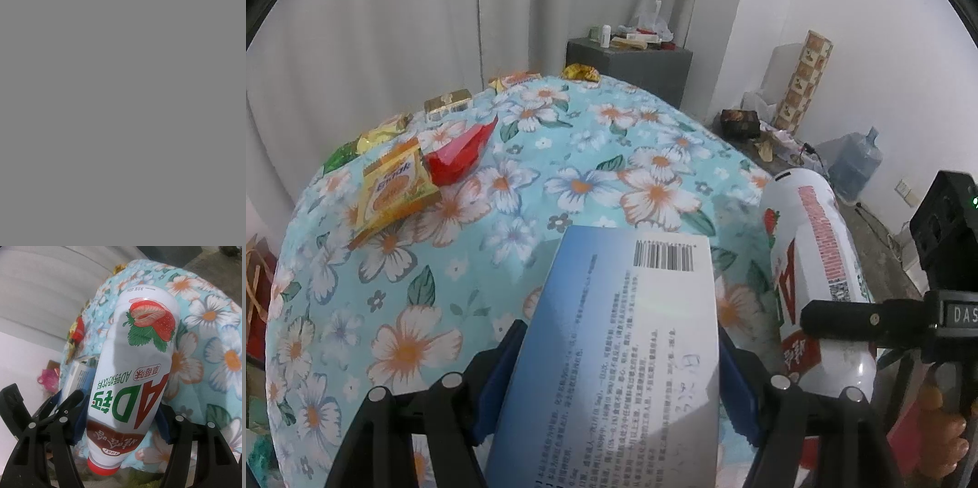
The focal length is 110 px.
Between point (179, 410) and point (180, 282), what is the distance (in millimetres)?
233

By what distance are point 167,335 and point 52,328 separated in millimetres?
1336

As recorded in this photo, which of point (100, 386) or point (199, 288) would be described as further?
point (199, 288)

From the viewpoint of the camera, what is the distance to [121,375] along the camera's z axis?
0.257ft

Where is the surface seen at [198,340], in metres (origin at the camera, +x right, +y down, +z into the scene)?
(0.102, -0.036, 0.121)

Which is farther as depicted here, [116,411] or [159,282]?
[159,282]

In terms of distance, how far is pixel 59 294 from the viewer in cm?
81.0

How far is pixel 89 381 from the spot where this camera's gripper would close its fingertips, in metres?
0.11

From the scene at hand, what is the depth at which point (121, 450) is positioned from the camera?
0.08 meters

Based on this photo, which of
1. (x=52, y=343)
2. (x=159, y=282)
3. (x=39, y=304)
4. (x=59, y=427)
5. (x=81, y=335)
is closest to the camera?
(x=59, y=427)

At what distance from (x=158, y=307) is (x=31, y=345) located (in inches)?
56.06

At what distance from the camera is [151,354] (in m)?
0.08

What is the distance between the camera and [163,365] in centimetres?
8.1

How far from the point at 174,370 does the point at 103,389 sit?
0.334 ft

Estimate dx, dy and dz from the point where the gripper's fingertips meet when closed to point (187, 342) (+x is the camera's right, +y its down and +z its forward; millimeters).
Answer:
(86, -76, 4)

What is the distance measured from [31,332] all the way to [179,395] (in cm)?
144.8

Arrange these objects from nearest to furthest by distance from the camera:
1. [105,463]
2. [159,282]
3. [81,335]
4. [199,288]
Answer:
[105,463], [199,288], [159,282], [81,335]

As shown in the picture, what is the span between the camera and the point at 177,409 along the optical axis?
12.2cm

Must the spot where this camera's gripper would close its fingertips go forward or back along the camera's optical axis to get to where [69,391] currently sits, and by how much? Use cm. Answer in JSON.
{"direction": "forward", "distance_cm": 7.5}

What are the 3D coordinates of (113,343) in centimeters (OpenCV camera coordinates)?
(-0.6, -1.7, 8.4)

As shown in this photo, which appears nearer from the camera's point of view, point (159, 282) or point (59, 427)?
point (59, 427)

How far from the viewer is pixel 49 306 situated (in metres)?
0.86

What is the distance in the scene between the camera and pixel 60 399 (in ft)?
0.77

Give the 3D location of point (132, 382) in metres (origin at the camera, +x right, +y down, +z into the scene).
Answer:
(0.008, 0.011, 0.078)

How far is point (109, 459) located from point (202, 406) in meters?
0.12

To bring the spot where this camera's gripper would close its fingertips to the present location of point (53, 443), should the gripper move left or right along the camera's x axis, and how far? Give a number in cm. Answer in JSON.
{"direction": "left", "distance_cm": 4.6}

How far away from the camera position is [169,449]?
0.10 m
